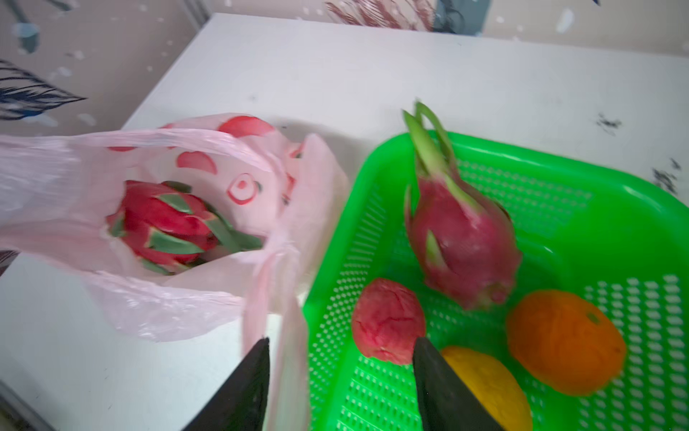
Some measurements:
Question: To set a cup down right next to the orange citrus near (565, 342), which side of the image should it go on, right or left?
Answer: right

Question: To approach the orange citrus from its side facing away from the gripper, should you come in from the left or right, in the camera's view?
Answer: right

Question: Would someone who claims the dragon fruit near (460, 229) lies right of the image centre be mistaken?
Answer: no

